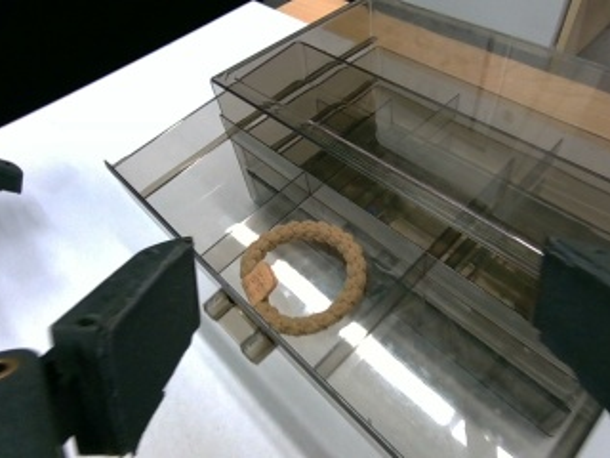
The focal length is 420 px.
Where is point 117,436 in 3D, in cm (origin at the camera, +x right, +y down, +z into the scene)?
(-2.9, 3.2, 6.6)

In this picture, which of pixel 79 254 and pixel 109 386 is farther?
pixel 79 254

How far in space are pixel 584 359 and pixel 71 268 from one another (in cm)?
31.6

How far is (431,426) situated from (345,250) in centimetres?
10.3

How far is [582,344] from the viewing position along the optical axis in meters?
0.08

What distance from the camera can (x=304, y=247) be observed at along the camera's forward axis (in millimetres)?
195

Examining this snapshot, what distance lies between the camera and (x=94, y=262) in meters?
0.30

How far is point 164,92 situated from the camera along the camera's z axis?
0.43 metres

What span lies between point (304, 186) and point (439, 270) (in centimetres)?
8.1

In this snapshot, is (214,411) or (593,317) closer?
(593,317)

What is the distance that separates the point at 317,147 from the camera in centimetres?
20.4

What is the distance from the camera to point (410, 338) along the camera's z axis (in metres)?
0.23

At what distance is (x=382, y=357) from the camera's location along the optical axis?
229mm

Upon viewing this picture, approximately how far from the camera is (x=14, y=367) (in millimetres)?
60

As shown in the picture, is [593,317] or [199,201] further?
[199,201]

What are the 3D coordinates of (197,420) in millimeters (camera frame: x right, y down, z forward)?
(-57, 102, 224)

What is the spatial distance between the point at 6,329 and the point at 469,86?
0.34 metres
